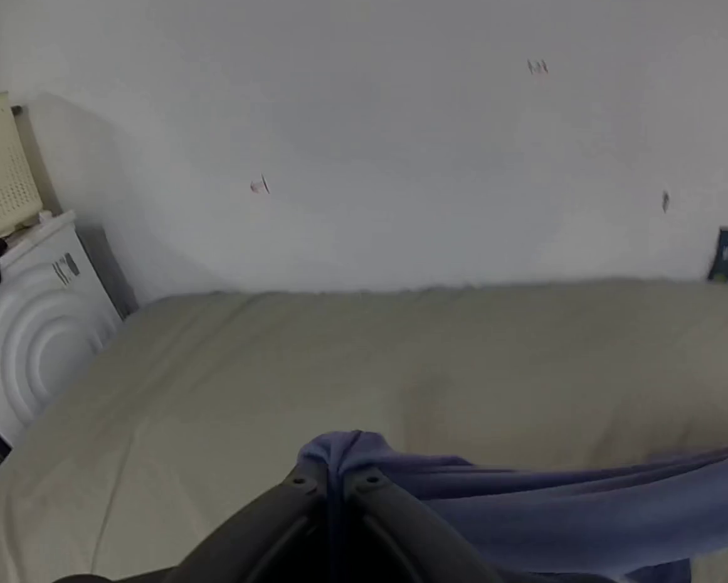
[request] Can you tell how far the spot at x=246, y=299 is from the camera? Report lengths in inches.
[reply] approx. 33.5 inches
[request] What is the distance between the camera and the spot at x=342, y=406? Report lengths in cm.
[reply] approx. 53.0 centimeters
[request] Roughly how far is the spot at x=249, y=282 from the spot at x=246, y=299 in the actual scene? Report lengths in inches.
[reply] approx. 5.2 inches
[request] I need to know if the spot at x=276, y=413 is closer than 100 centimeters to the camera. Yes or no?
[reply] yes
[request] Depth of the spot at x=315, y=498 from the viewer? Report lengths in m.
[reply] approx. 0.083 meters
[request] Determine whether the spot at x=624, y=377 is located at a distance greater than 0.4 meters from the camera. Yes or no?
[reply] yes
